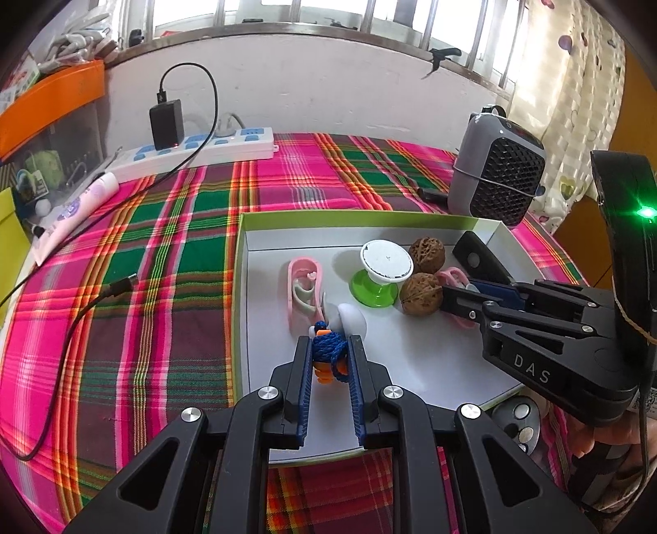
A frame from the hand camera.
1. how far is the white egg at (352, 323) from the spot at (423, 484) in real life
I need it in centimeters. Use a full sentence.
As the crow flies, the spot at (423, 484) to the white egg at (352, 323) is 9.1 cm.
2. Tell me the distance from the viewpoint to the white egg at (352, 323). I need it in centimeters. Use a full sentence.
The distance from the camera to the white egg at (352, 323) is 12.8 cm.
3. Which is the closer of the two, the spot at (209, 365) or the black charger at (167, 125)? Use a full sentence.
Of the spot at (209, 365) and the black charger at (167, 125), the camera is closer to the spot at (209, 365).
